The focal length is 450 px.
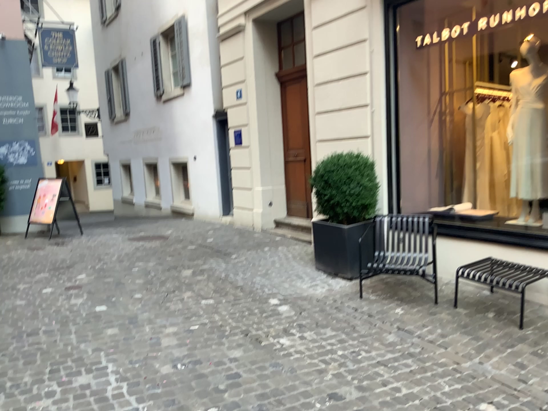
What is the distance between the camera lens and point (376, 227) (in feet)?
16.1

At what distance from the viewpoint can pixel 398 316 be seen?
167 inches

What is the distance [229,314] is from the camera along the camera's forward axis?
4.31m

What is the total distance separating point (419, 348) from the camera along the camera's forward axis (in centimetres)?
356

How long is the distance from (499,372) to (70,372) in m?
2.94

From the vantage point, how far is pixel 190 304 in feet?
15.1

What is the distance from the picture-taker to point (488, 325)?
3.95m

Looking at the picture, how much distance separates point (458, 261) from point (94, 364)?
3762 mm

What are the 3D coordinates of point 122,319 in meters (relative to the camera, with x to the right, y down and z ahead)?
(-1.34, 1.03, 4.12)

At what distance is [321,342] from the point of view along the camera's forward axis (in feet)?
12.1

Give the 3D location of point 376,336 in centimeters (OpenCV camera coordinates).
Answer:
(90, 110, 382)

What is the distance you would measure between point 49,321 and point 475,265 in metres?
4.05

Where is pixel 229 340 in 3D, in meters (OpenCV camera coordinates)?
(-0.33, 1.09, 3.68)

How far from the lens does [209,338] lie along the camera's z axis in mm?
3715

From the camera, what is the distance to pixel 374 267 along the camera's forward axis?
16.2 ft
